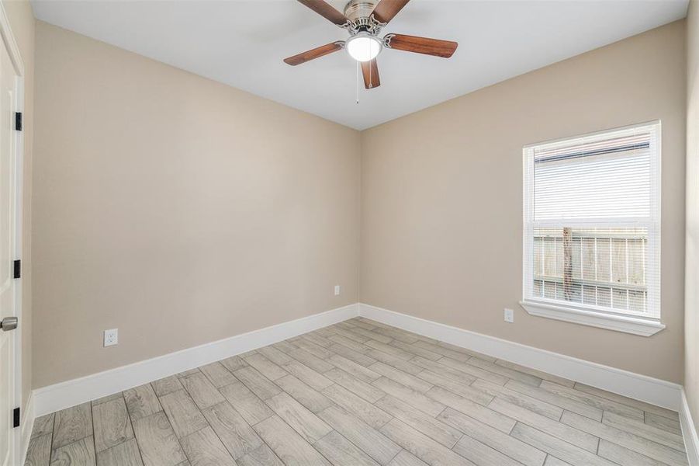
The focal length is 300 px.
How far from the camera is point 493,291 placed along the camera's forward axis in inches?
117

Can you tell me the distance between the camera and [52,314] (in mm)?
2086

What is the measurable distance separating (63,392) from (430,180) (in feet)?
12.1

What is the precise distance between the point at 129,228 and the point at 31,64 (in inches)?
46.9

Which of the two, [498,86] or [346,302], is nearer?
[498,86]

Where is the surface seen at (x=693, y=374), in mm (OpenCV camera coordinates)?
(1964, 809, 1718)

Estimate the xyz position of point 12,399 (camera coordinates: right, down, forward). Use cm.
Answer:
(-173, 85, 154)

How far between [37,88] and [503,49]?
339 cm

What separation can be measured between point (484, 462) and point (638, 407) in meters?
1.37

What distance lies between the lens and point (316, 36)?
2.25 meters

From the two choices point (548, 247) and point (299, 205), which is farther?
point (299, 205)

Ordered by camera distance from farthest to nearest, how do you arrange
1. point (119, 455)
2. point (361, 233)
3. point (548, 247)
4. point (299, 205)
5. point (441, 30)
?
point (361, 233) → point (299, 205) → point (548, 247) → point (441, 30) → point (119, 455)

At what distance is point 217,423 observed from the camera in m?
1.98

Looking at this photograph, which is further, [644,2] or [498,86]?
[498,86]

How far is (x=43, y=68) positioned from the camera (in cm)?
206

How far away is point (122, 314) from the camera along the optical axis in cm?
237

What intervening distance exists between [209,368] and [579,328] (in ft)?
10.5

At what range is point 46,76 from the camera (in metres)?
2.07

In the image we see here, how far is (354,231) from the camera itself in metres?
4.32

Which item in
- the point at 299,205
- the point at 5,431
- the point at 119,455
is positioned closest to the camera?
the point at 5,431

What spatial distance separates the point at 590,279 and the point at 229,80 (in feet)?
12.0

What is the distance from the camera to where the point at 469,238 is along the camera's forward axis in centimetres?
315

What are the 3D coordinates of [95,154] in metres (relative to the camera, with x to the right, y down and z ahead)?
(-1.90, -0.59, 2.26)
